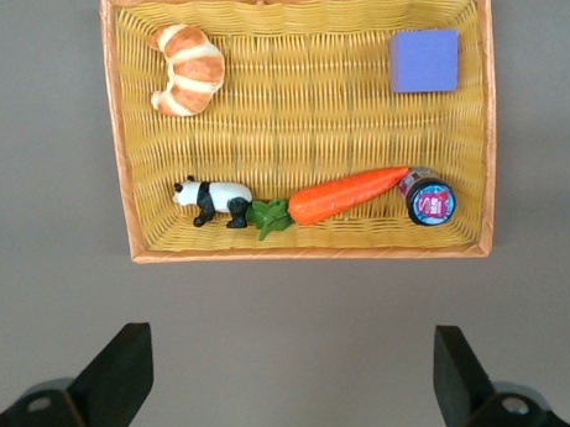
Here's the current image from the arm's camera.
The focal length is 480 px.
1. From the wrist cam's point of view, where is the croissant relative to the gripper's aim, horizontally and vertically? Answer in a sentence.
To center the croissant on the tool axis, the gripper moves 12.2 cm left and 14.4 cm up.
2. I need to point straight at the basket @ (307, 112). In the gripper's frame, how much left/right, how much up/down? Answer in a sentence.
The in-plane displacement from the gripper axis to the basket @ (307, 112) amounts to 0.9 cm left and 9.7 cm up.
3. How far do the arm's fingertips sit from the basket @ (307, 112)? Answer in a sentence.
The gap between the jaw tips and the basket is about 41.3 cm.
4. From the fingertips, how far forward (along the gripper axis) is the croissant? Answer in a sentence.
Depth-wise, along the approach, the croissant lies in front of the fingers by 35.0 cm.
